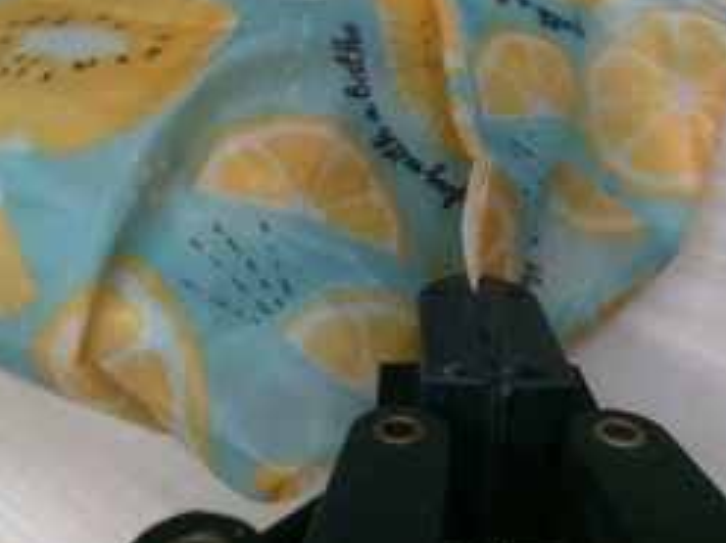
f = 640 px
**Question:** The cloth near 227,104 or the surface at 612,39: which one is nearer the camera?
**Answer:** cloth near 227,104

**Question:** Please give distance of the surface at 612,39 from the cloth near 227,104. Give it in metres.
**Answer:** 0.103

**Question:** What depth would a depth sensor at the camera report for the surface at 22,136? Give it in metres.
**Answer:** 0.129

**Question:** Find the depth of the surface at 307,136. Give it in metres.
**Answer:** 0.134

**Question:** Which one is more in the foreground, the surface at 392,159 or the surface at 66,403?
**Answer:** surface at 392,159

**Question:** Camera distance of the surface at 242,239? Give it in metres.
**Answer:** 0.129

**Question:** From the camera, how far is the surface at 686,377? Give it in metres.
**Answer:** 0.143

